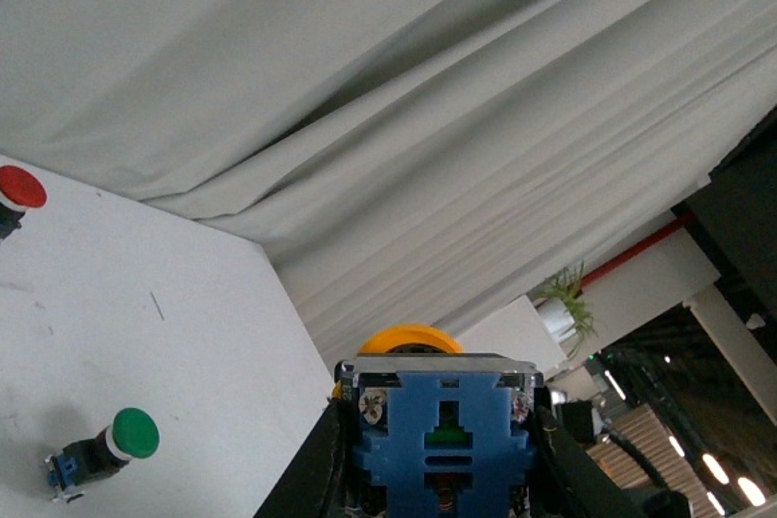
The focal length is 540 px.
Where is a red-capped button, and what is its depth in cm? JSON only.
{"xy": [19, 184], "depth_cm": 39.6}
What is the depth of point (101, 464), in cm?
36.2
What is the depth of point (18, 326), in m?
0.420
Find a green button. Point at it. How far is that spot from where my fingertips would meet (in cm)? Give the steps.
Where the fingertips would meet: at (428, 404), depth ≈ 10.2 cm
Green button: at (134, 432), depth ≈ 36.4 cm
Forward = object depth - fingertip depth = 36.4 - 10.2 = 26.2 cm
Right of the fingertips ≈ -17.7 cm
Down from the fingertips ≈ 7.5 cm
Straight-line distance = √(forward² + right² + down²) = √(26.2² + (-17.7)² + 7.5²) = 32.5 cm
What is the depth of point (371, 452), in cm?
8.7
